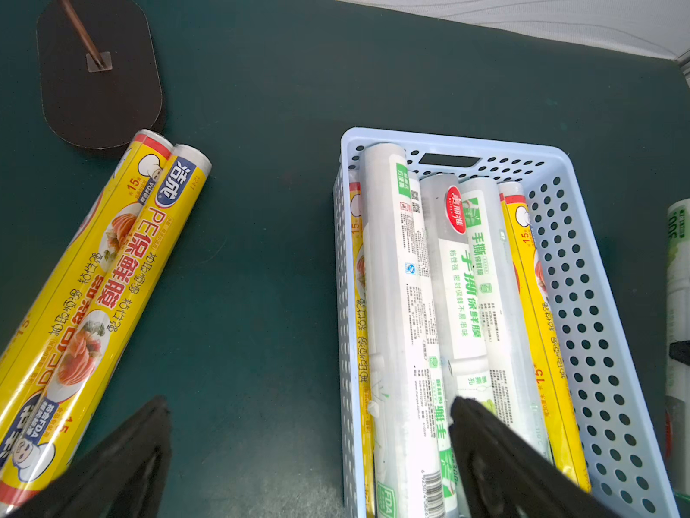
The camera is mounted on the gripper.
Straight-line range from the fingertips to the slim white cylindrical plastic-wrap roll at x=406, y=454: 15.5 cm.
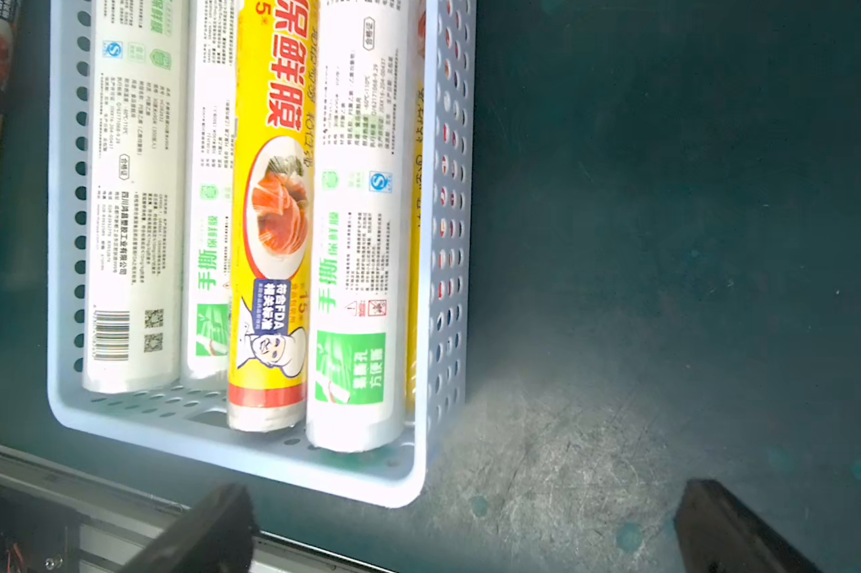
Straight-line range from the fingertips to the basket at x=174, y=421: 23.4 cm.
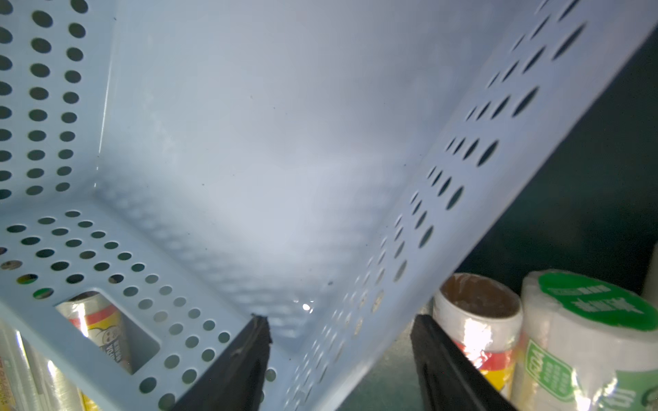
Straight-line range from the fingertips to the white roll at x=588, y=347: 10.1 cm.
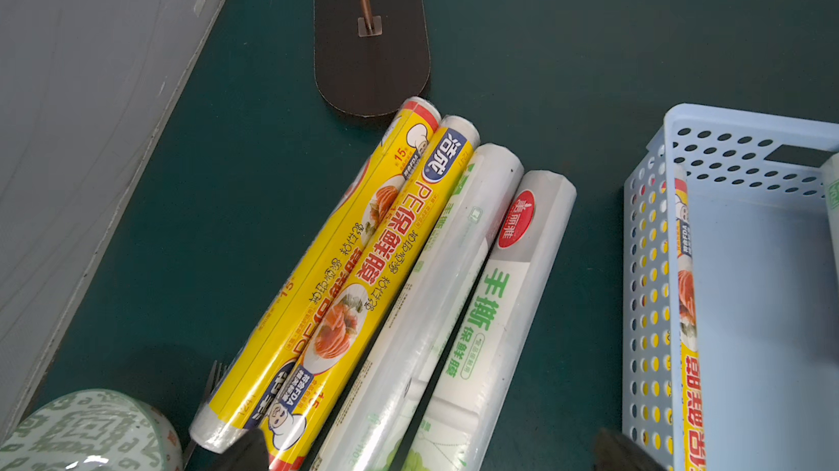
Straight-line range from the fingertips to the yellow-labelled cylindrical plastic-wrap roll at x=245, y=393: 20.4 cm.
